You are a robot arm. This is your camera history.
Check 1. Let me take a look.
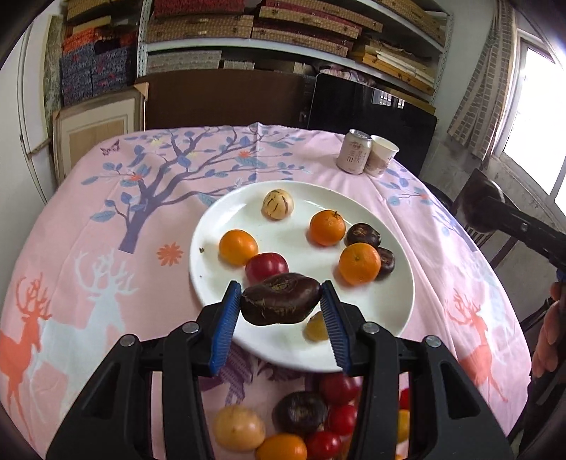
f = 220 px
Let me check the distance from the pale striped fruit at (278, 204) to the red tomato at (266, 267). 10.5 cm
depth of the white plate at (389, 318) 20.0 cm
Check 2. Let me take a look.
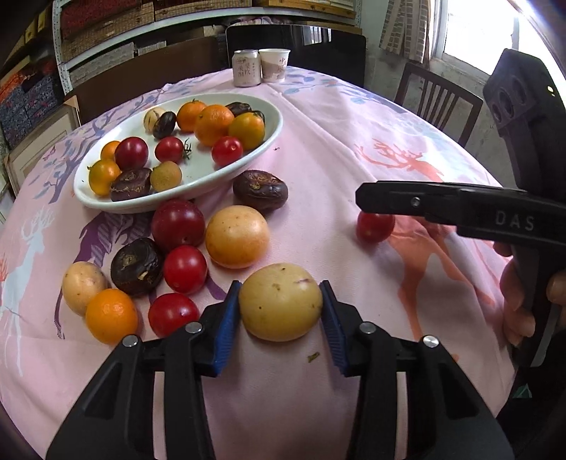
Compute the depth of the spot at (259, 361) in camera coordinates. 10.4 cm
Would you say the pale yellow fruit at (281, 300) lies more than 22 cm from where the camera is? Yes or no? No
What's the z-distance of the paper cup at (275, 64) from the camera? 38.5 cm
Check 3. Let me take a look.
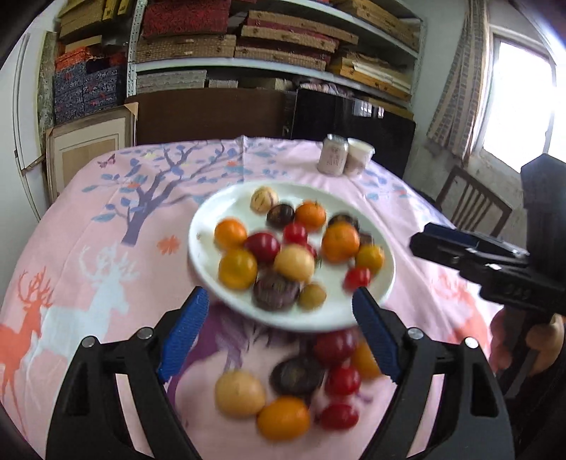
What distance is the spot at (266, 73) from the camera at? 103.2 cm
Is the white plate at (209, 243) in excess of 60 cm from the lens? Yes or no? No
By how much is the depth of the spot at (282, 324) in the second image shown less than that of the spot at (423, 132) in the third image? 119.0 cm
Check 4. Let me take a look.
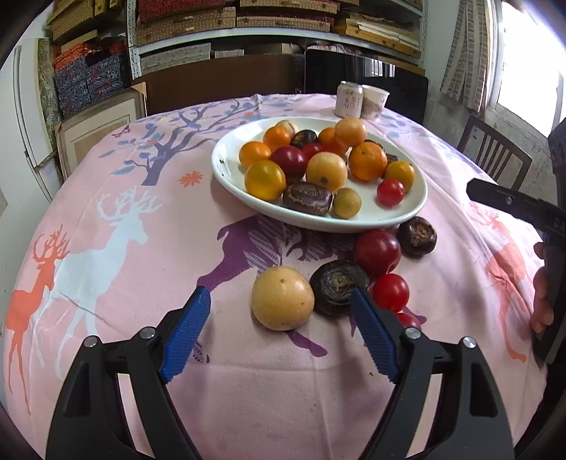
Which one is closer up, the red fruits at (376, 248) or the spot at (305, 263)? The red fruits at (376, 248)
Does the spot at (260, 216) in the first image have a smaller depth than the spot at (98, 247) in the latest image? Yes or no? No
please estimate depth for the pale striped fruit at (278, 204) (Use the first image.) 27.5 cm
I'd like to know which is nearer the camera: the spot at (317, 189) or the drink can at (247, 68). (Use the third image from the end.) The spot at (317, 189)
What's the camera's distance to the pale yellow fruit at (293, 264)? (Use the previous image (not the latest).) 21.4 cm
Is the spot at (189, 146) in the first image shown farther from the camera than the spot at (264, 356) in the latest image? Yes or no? Yes
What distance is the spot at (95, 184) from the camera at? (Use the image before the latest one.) 33.5 cm
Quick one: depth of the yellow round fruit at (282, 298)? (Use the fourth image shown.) 11.6 cm
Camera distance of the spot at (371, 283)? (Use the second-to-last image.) 24.1 cm
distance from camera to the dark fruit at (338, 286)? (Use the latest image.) 13.7 cm
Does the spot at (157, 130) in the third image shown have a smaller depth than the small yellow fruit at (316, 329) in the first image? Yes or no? No
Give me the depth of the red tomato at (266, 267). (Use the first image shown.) 19.6 cm
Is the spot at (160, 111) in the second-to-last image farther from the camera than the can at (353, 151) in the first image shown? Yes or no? Yes
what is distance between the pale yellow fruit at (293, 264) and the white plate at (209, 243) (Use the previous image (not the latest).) 10.4 cm
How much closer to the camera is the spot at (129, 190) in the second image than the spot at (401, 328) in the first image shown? 2.6 cm
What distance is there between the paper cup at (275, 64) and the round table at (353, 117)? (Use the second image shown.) 26.5 cm
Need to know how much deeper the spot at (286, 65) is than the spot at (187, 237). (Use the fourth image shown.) 75.4 cm
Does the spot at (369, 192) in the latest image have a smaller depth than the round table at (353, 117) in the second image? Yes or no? Yes
